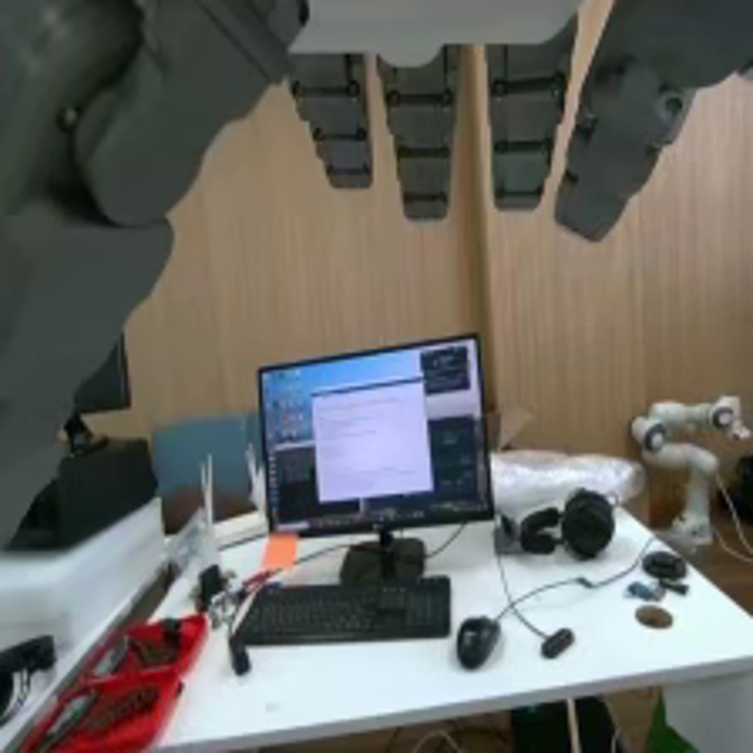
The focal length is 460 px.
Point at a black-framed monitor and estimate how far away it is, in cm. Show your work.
Location: (388, 442)
Edge pixels: (268, 467), (486, 450)
Apparent span = √((486 − 268)² + (467 − 450)²) = 219 px
True span ≈ 52.0 cm
Depth = focal length × true span / apparent span = 460 × 52.0 / 219 = 109.2 cm
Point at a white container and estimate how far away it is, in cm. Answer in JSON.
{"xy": [65, 596], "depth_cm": 98.3}
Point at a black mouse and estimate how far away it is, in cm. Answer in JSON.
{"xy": [475, 637], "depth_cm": 79.2}
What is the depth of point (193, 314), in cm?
265.1
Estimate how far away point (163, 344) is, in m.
2.66
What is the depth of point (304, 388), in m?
1.11
